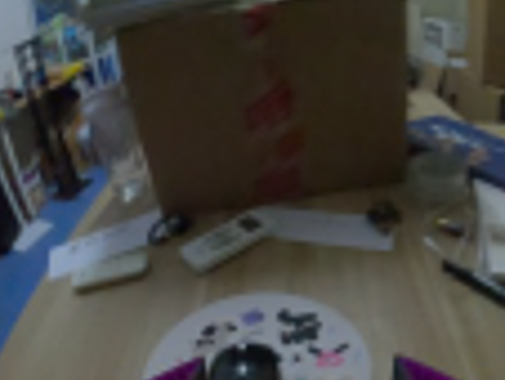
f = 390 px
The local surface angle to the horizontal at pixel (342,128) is 90 degrees.
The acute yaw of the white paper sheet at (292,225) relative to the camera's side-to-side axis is 26 degrees.
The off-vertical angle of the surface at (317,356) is 89 degrees.
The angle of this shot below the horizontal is 29 degrees.
